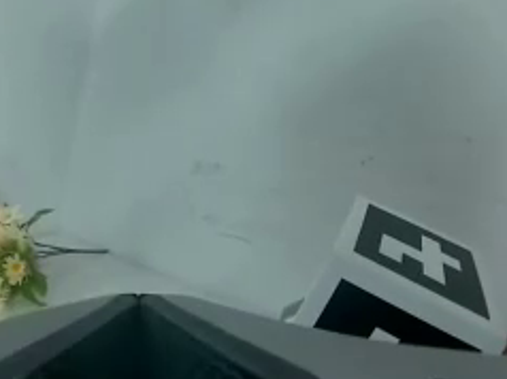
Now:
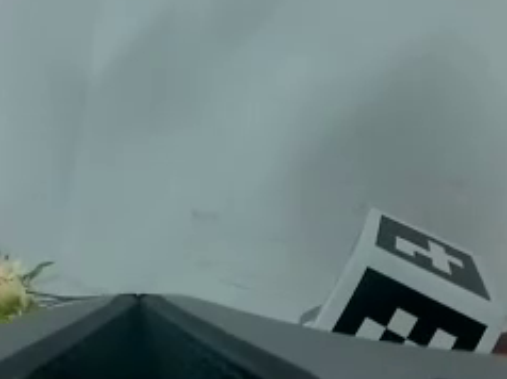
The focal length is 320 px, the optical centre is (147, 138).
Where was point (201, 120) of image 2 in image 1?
[204, 76]
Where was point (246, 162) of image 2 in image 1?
[249, 119]
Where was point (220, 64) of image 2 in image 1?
[224, 20]
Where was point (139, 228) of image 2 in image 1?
[138, 188]
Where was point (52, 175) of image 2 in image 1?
[50, 134]
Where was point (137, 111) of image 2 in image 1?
[138, 69]
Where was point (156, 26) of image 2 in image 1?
out of view
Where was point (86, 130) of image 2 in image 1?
[85, 90]
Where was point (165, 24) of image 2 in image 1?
out of view
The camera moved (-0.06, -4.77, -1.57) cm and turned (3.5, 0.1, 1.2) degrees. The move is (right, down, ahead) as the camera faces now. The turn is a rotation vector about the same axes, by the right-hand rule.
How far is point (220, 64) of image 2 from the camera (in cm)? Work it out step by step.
Match in image 1: (224, 20)
Lens distortion: too large to triangulate
Depth ~ 60.5 cm
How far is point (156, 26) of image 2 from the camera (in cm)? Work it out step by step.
Match in image 1: out of view, so can't triangulate
Depth ~ 69.2 cm
